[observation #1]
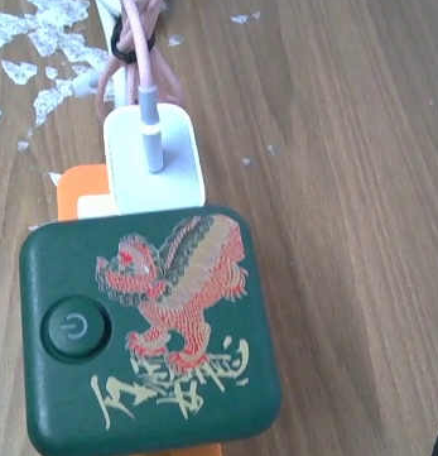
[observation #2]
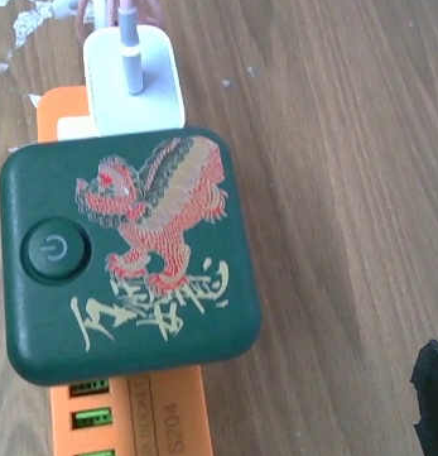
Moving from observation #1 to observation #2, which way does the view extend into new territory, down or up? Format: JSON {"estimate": "down"}
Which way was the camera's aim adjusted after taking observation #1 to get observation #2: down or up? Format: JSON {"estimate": "down"}
